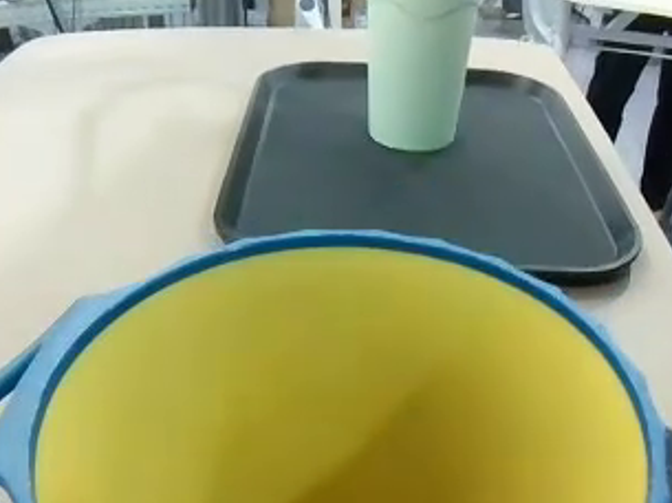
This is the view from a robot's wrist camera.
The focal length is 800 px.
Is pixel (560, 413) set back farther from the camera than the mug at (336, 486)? No.
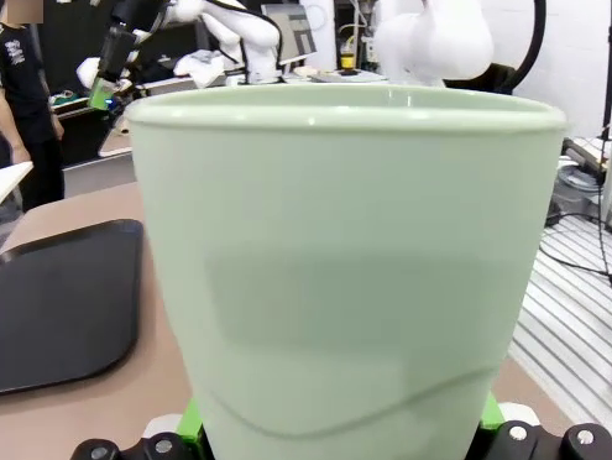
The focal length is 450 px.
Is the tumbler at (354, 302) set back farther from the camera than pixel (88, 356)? No.
